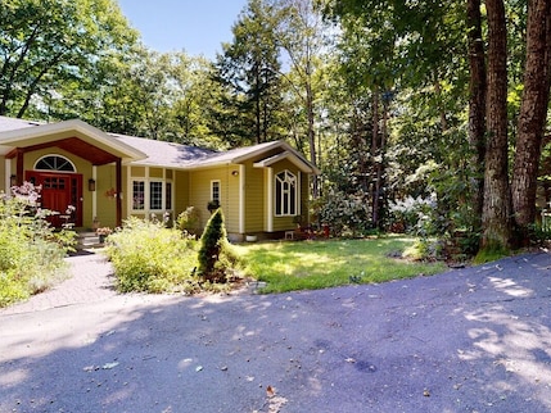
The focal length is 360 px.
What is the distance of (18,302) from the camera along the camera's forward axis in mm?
5484

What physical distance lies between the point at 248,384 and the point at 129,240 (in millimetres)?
5333

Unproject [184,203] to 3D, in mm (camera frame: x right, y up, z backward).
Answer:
(-3669, 139, -14817)

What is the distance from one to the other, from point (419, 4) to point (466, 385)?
766cm

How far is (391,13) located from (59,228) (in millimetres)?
11131

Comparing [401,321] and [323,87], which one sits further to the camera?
[323,87]

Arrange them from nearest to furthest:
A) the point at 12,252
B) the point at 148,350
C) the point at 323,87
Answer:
the point at 148,350 < the point at 12,252 < the point at 323,87

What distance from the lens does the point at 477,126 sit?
22.5 feet

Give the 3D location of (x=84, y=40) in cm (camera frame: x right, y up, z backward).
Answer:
(-1031, 905, -2001)

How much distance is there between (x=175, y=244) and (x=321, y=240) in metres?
6.43

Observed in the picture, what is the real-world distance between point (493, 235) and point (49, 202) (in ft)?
39.0

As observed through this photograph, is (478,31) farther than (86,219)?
No

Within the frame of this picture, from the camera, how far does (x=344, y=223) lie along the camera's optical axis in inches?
561

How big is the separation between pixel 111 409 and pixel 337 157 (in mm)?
19864

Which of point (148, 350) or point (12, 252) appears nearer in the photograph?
point (148, 350)

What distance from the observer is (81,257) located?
9.50 m

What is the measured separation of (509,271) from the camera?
15.7 feet

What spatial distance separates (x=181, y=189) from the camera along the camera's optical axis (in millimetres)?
14770

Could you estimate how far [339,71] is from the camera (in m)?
7.93

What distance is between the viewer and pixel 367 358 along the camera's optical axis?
9.70 ft

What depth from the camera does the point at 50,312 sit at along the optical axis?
16.2 feet

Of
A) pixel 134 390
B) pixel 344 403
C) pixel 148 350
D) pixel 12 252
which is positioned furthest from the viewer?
pixel 12 252

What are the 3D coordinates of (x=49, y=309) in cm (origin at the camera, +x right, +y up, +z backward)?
(-305, -140, -508)
